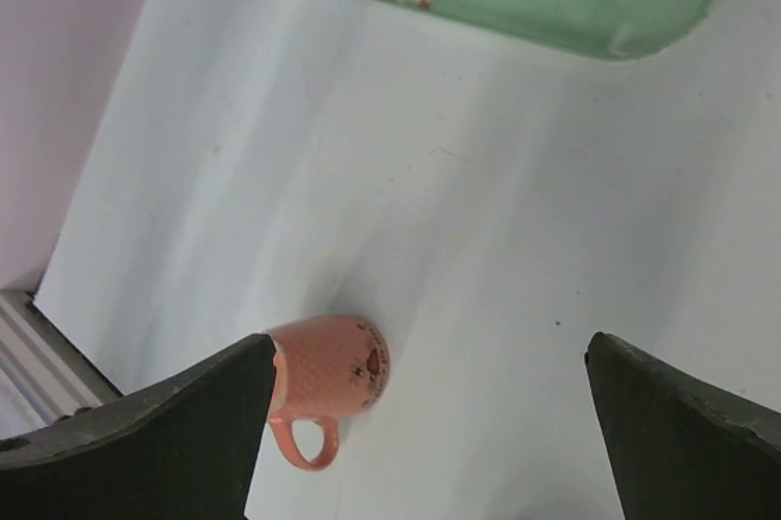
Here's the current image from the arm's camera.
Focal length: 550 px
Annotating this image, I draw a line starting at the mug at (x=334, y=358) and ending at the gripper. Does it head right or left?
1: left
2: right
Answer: 2
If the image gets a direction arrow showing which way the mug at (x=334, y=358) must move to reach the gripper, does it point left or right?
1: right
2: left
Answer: 1
